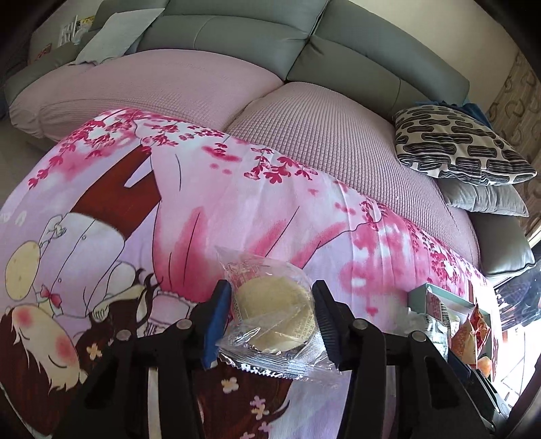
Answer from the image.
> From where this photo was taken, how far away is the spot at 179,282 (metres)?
0.143 metres
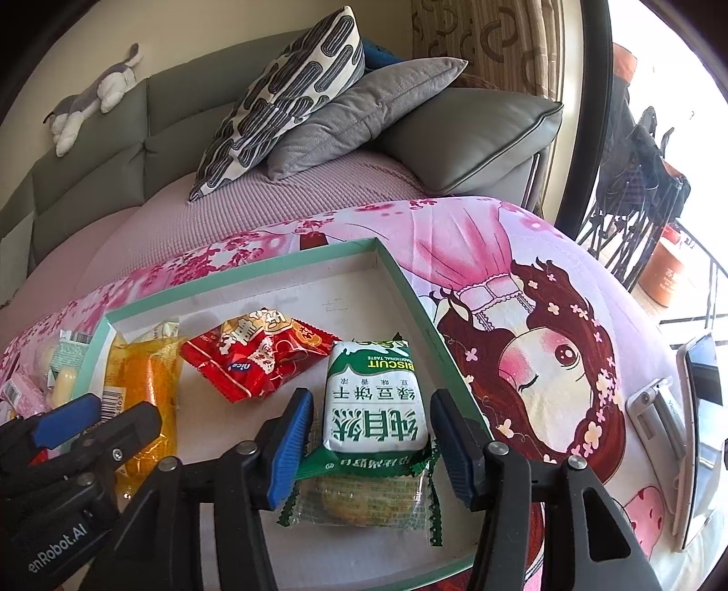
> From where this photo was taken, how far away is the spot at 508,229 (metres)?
0.285 metres
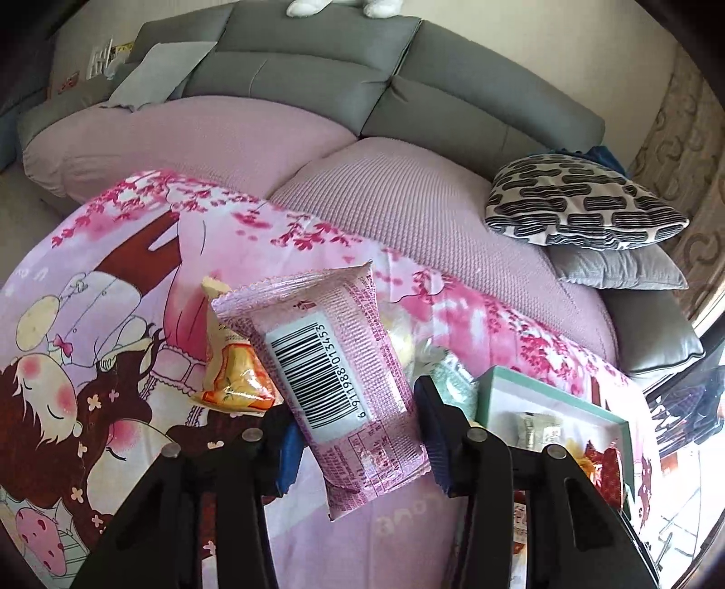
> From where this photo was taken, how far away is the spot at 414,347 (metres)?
0.201 metres
